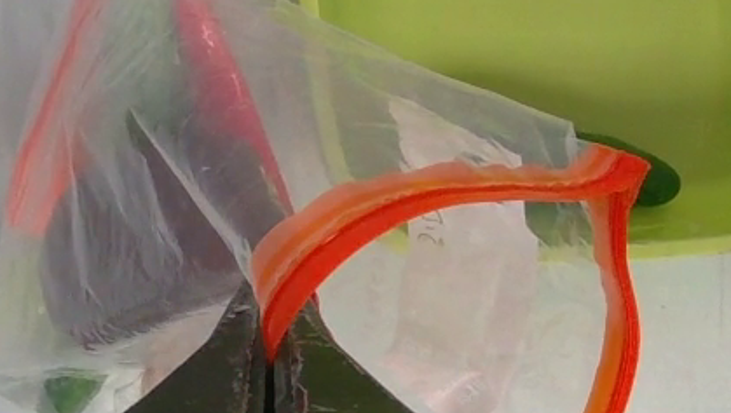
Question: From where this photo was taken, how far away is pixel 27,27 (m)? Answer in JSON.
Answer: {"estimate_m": 0.347}

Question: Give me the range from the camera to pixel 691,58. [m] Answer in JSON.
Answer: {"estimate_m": 0.485}

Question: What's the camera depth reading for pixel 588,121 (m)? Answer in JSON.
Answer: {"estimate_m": 0.460}

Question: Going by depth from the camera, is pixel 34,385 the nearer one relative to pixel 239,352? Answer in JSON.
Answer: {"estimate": false}

